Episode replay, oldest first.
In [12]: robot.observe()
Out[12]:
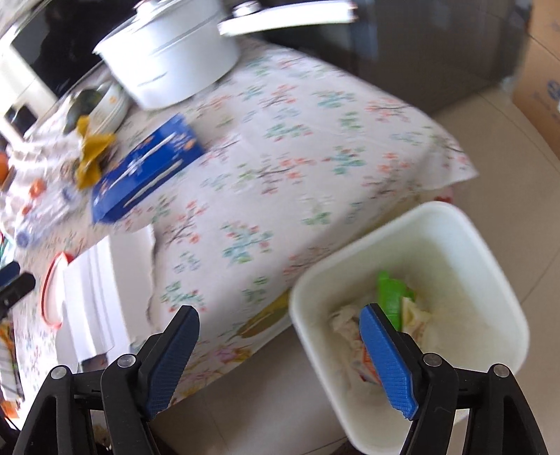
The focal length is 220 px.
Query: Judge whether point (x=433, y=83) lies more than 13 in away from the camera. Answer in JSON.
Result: {"answer": true}
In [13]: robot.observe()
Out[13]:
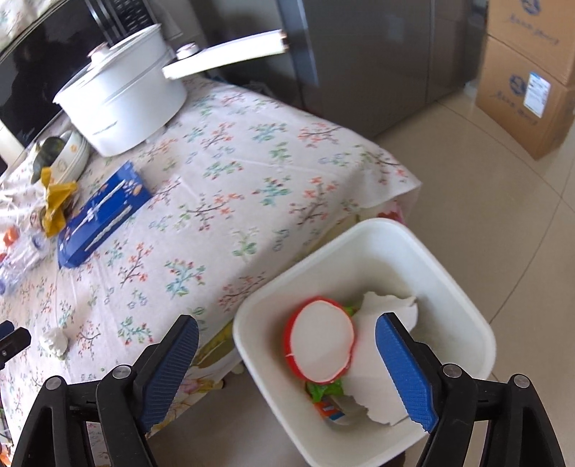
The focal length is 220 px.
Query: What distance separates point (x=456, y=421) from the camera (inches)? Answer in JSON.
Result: {"answer_in": 1.7}
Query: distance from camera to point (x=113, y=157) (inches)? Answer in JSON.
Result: {"answer_in": 15.7}
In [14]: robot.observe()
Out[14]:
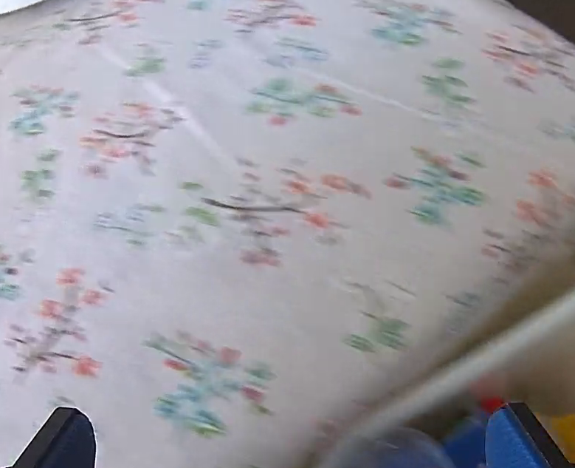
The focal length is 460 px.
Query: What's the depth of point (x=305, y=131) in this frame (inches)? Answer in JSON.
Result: {"answer_in": 9.8}
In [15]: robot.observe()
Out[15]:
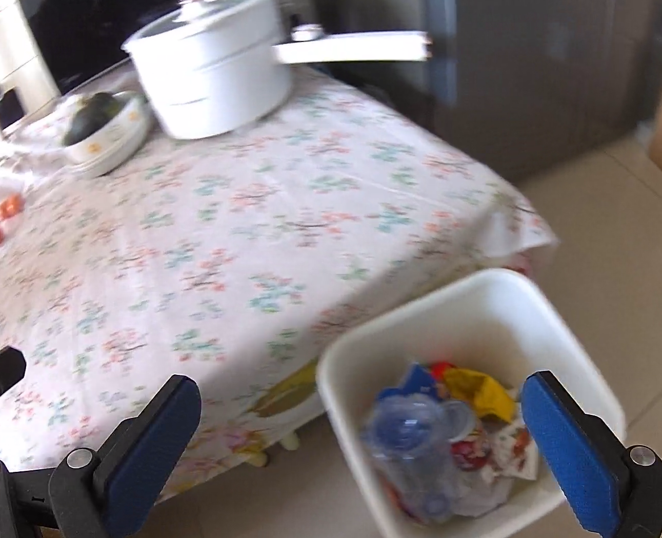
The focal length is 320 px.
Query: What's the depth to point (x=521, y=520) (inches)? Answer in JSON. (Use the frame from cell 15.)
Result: {"answer_in": 8.0}
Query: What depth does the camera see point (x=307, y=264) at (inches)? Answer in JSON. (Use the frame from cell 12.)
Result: {"answer_in": 9.2}
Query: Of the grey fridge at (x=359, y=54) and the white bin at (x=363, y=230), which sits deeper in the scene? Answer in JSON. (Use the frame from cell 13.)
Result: {"answer": "grey fridge"}
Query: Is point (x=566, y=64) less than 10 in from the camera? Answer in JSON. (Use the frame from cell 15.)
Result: {"answer": false}
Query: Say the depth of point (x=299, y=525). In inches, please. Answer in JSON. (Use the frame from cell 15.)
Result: {"answer_in": 16.7}
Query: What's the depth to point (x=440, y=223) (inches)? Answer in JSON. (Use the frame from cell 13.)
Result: {"answer_in": 20.0}
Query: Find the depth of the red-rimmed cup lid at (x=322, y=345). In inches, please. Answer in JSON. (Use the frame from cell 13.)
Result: {"answer_in": 12.7}
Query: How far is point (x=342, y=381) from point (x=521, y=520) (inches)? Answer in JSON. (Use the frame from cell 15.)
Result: {"answer_in": 8.1}
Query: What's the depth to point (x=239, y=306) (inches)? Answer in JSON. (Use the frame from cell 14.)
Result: {"answer_in": 8.4}
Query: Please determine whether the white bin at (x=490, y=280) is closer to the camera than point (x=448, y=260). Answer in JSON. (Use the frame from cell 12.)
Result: {"answer": true}
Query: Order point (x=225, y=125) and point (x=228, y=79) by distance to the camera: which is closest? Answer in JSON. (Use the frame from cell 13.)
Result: {"answer": "point (x=225, y=125)"}
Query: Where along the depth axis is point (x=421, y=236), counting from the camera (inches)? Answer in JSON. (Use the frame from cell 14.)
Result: {"answer_in": 8.4}
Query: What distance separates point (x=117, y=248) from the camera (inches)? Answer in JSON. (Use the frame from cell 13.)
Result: {"answer_in": 11.5}
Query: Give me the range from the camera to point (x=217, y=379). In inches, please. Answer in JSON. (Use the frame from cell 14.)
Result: {"answer_in": 7.9}
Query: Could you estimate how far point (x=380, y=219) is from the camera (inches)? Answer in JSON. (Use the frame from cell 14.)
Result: {"answer_in": 8.7}
